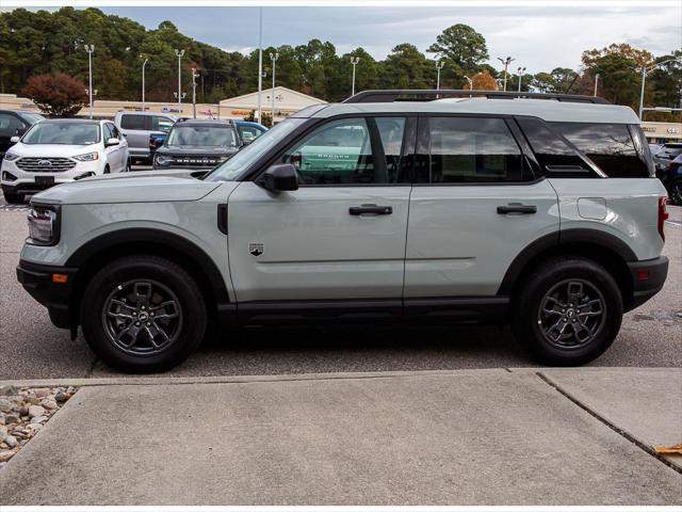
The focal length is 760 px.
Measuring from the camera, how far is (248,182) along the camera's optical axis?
5188 mm

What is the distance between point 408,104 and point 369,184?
702 mm

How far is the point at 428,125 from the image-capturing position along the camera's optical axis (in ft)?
17.7

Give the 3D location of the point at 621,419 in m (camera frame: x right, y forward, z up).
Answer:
(1.59, 4.28, -0.93)

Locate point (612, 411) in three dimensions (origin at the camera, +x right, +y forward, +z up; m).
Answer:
(1.58, 4.41, -0.90)

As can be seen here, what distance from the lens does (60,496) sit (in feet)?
10.7

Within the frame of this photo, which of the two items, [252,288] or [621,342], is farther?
[621,342]

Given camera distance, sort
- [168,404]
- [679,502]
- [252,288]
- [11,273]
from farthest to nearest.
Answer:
[11,273]
[252,288]
[168,404]
[679,502]

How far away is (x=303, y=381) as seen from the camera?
15.9 ft

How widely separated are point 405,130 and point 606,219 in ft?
5.22

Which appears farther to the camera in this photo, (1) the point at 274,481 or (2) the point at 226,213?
(2) the point at 226,213

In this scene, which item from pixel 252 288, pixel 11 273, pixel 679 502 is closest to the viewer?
pixel 679 502

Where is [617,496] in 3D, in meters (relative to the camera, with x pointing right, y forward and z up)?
(1.24, 3.39, -1.08)

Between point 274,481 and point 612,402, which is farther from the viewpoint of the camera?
point 612,402

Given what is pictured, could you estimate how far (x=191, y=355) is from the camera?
554 centimetres

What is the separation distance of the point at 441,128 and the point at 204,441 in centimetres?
280

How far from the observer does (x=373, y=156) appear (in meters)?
5.32

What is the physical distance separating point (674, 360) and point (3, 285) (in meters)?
6.45

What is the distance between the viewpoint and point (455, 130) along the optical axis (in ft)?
17.8

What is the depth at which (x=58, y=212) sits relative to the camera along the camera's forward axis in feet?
16.6

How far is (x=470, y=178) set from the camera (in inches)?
213

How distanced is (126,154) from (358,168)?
13776 millimetres

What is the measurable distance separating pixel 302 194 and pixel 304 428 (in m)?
1.74
